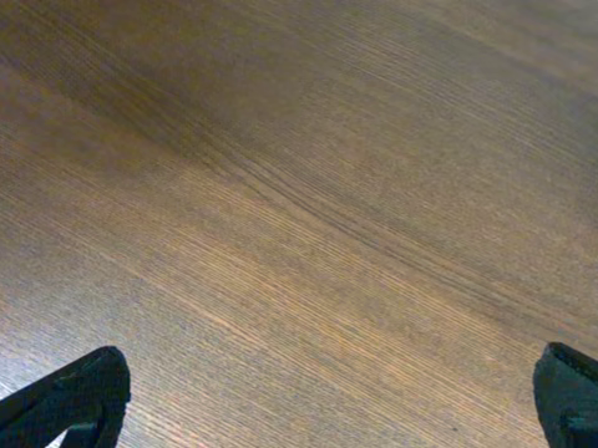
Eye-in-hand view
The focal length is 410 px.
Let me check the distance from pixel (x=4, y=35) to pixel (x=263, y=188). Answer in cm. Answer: Approximately 29.2 cm
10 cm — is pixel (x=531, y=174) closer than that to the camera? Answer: No
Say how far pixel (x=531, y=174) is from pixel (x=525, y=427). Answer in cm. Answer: Approximately 21.4 cm
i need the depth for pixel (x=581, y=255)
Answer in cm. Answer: Approximately 32.2 cm
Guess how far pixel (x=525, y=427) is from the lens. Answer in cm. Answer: Approximately 27.2 cm
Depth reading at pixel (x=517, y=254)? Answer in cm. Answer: Approximately 32.2 cm
